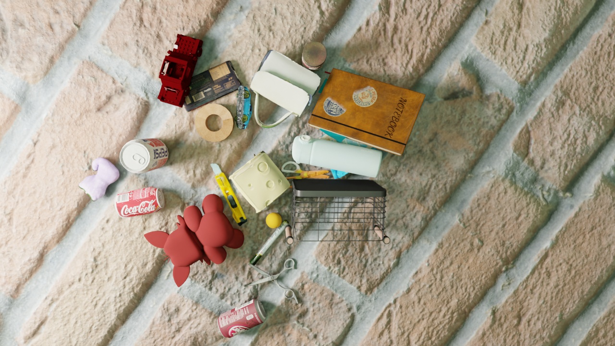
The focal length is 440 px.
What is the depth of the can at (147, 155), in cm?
104.0
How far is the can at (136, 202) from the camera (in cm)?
108.8
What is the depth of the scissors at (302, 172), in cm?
112.2
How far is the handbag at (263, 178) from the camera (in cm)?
108.5
